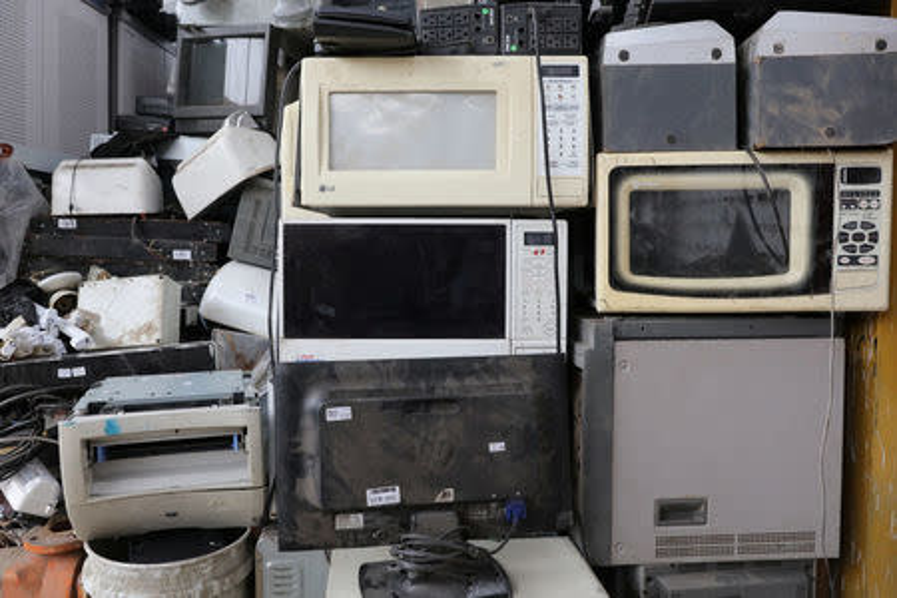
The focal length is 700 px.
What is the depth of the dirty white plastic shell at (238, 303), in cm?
213.3
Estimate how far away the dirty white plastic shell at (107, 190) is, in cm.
226.2
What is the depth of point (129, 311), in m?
2.025
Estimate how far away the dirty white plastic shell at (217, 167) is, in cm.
218.8
